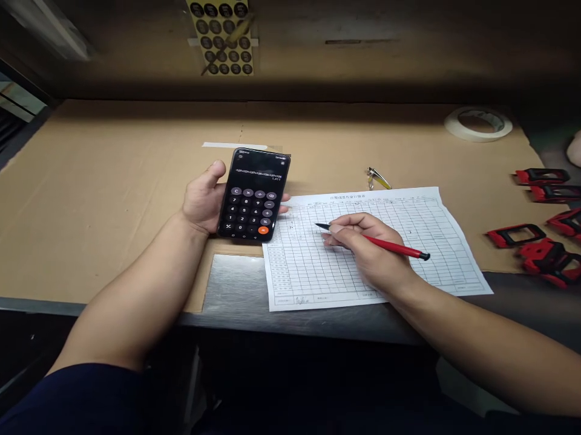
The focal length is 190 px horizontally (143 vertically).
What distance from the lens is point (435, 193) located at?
1.140 ft

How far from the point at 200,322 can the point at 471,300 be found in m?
0.37

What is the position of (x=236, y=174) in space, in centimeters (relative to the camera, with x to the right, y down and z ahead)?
(-7.2, -7.6, 24.6)

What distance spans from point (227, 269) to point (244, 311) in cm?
7.6

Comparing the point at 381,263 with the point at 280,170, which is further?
the point at 280,170

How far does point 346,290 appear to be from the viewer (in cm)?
26.6

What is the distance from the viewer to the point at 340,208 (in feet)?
1.06

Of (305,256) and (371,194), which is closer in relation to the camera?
(305,256)

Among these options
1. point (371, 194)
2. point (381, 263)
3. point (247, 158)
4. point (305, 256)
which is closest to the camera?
point (381, 263)

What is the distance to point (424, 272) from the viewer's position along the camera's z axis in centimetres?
29.4

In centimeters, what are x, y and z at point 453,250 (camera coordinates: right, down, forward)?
(23.2, 6.3, 31.5)

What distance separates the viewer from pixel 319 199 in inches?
12.77

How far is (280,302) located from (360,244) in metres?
0.13

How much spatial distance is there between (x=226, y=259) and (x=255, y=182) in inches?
6.16

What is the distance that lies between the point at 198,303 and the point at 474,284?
1.245 feet

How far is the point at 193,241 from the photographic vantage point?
236 mm

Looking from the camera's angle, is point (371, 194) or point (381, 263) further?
point (371, 194)

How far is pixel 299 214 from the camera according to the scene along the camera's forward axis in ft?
1.03

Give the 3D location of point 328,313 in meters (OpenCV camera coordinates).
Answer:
(0.048, 0.170, 0.268)

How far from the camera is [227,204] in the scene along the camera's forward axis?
0.25 metres

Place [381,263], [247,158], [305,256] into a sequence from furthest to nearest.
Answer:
[305,256] → [247,158] → [381,263]

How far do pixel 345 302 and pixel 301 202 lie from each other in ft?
0.63

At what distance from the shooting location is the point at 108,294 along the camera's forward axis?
0.600ft
